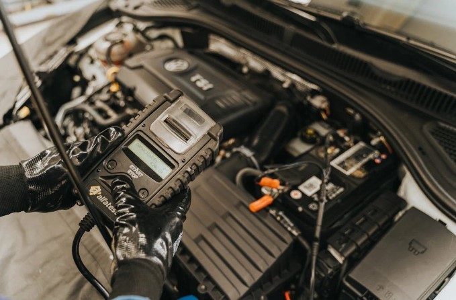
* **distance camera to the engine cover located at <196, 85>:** 1465mm.
